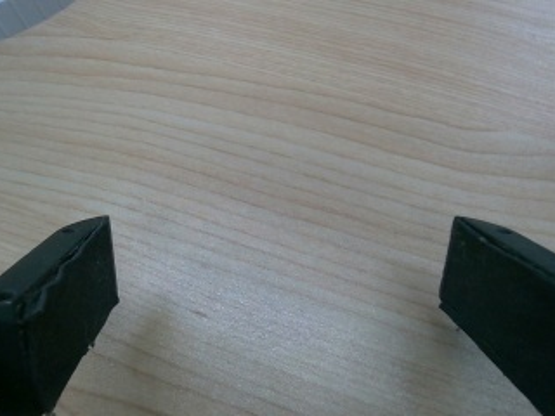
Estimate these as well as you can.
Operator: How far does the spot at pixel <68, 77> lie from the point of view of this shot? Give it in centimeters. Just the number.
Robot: 15.4
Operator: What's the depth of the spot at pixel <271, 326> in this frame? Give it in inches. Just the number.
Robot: 4.2
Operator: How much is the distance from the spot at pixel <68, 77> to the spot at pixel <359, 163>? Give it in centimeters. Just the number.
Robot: 12.6
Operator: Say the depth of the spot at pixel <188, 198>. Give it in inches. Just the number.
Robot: 4.9
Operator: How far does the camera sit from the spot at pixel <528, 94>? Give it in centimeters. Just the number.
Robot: 14.7
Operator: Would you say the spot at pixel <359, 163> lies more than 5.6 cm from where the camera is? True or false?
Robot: True.
